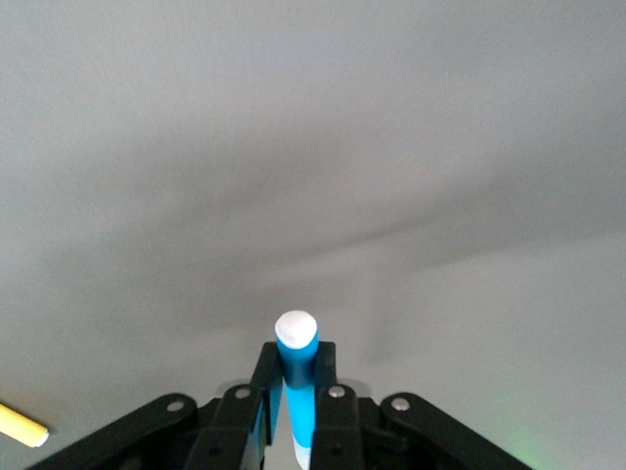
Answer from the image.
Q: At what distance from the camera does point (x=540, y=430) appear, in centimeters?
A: about 33.5 centimeters
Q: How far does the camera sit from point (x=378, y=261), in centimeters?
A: about 23.8 centimeters
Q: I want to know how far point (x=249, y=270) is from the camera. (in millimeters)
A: about 241 millimeters
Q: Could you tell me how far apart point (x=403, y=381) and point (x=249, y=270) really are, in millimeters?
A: about 156 millimeters
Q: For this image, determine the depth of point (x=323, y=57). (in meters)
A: about 0.176 meters
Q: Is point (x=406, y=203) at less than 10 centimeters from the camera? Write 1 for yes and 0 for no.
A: 0
